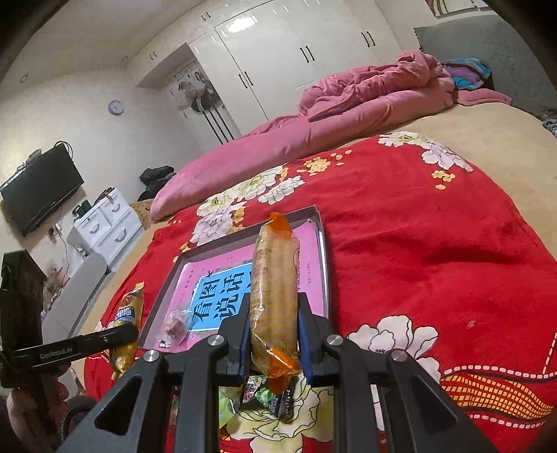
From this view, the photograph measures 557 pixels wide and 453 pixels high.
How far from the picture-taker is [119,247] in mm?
1330

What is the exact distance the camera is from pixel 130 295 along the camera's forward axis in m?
0.19

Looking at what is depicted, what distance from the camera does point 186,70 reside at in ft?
7.44

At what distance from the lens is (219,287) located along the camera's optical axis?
0.33m

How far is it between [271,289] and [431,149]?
0.44 metres

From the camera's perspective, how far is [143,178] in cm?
201.2

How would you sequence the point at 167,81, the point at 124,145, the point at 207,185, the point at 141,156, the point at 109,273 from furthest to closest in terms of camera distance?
the point at 167,81 > the point at 141,156 > the point at 124,145 > the point at 109,273 > the point at 207,185

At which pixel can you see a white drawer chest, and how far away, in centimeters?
(104, 223), 125.0 centimeters

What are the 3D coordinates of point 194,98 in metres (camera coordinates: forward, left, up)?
(2.608, 1.290, 2.278)

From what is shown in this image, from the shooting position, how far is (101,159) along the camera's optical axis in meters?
1.54

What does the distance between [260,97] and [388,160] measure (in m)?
2.44

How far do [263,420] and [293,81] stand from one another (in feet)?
9.08

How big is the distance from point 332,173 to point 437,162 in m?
0.22

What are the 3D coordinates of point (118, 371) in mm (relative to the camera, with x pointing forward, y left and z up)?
(136, 152, -123)

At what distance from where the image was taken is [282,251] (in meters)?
0.12

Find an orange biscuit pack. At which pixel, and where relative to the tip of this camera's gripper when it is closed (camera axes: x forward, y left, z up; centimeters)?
(275, 293), offset (-3.2, 0.1, 1.4)

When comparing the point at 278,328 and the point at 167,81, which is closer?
the point at 278,328

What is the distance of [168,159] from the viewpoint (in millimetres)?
2510

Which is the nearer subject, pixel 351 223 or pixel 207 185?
pixel 351 223

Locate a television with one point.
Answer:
[38,190]
